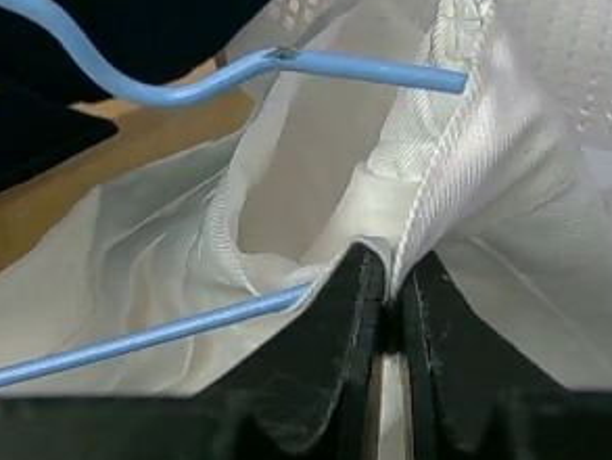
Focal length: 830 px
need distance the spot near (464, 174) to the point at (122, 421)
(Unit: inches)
~4.5 in
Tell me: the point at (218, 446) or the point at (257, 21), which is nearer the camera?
the point at (218, 446)
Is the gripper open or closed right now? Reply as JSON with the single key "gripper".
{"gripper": "closed"}
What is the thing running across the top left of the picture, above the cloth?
a bent blue rod
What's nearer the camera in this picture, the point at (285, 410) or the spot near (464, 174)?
the point at (285, 410)
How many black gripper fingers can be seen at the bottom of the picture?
two
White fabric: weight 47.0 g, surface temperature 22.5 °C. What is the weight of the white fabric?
The white fabric weighs 47.0 g.
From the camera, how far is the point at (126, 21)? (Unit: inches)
~12.1 in
